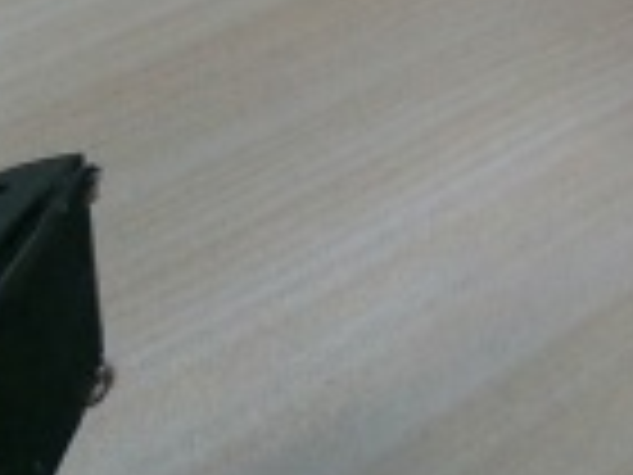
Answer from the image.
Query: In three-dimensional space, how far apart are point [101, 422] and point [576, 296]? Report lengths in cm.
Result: 7.3 cm
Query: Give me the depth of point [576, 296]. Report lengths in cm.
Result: 15.4 cm
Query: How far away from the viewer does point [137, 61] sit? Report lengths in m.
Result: 0.167 m
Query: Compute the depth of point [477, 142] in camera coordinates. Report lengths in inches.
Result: 6.6 in
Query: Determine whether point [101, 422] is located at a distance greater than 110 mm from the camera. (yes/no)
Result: Yes
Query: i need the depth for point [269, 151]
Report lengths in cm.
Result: 16.1 cm
